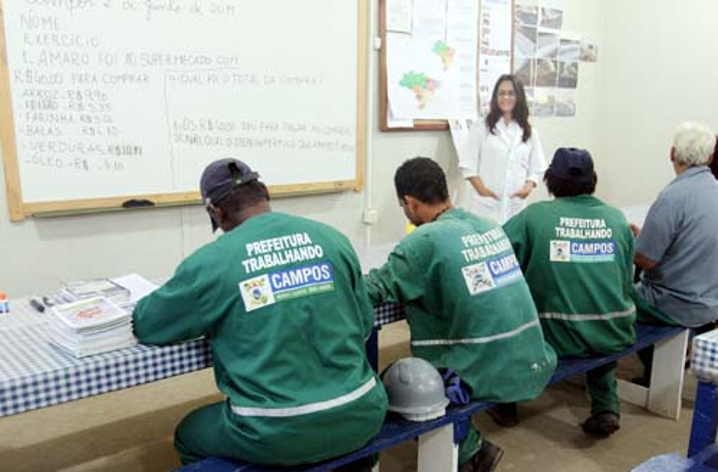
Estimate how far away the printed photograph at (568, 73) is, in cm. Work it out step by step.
Opposite edges: (568, 61), (568, 88)
Physical size ≈ 21.3 cm
Apparent size = 88 - 61 = 27 px
Focal length ≈ 670 px
Depth = focal length × physical size / apparent size = 670 × 21.3 / 27 = 528.6 cm
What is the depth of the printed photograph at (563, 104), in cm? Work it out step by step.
Opposite edges: (564, 89), (564, 117)
Physical size ≈ 22.3 cm
Apparent size = 117 - 89 = 28 px
Depth = focal length × physical size / apparent size = 670 × 22.3 / 28 = 533.6 cm
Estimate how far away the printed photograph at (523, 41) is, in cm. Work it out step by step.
Opposite edges: (528, 26), (528, 57)
Physical size ≈ 22.2 cm
Apparent size = 57 - 26 = 31 px
Depth = focal length × physical size / apparent size = 670 × 22.2 / 31 = 479.8 cm
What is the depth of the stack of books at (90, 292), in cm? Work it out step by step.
Opposite edges: (58, 292), (129, 293)
Physical size ≈ 20.5 cm
Apparent size = √((129 - 58)² + (293 - 292)²) = 71 px
Depth = focal length × physical size / apparent size = 670 × 20.5 / 71 = 193.5 cm
